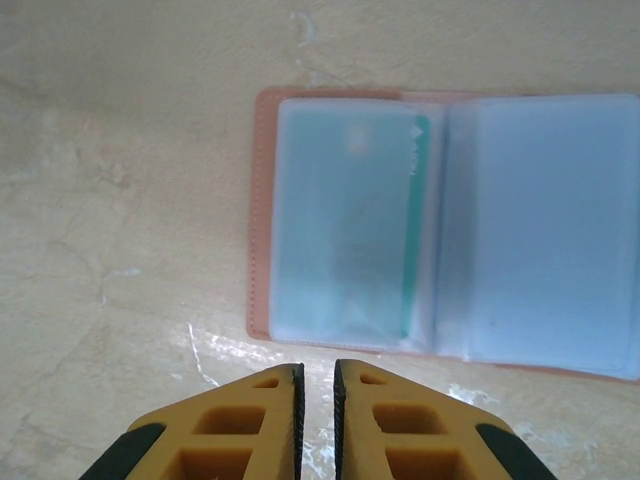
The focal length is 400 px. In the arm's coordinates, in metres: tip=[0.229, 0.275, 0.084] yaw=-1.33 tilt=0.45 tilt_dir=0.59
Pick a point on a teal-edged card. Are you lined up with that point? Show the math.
Teal-edged card: pixel (413, 250)
Going straight down, the gripper lands at: (348, 314)
Offset right in the picture ≈ 0.026 m
Offset up in the picture ≈ 0.026 m
Picture right, in the arm's axes = (cos(yaw), sin(yaw)) = (cos(-1.33), sin(-1.33)) = (0.238, -0.971)
Picture up, in the arm's axes = (-sin(yaw), cos(yaw)) = (0.971, 0.238)
Move = offset right × picture right + offset up × picture up = 0.026 × (0.238, -0.971) + 0.026 × (0.971, 0.238) = (0.031, -0.019) m
Goal = tip + move = (0.229, 0.275) + (0.031, -0.019) = (0.260, 0.256) m
Distance to move = √(0.031² + (-0.019)²) = 0.036 m
Lined up (within 0.02 m)? 0.036 ≥ 0.02, so no
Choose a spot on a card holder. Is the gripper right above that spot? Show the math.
Card holder: pixel (540, 230)
Going straight down, the gripper lands at: (348, 314)
Offset right in the picture ≈ 0.070 m
Offset up in the picture ≈ 0.034 m
Picture right, in the arm's axes = (cos(yaw), sin(yaw)) = (cos(-1.33), sin(-1.33)) = (0.238, -0.971)
Picture up, in the arm's axes = (-sin(yaw), cos(yaw)) = (0.971, 0.238)
Move = offset right × picture right + offset up × picture up = 0.070 × (0.238, -0.971) + 0.034 × (0.971, 0.238) = (0.050, -0.060) m
Goal = tip + move = (0.229, 0.275) + (0.050, -0.060) = (0.279, 0.215) m
Distance to move = √(0.050² + (-0.060)²) = 0.078 m
Lined up (within 0.02 m)? 0.078 ≥ 0.02, so no
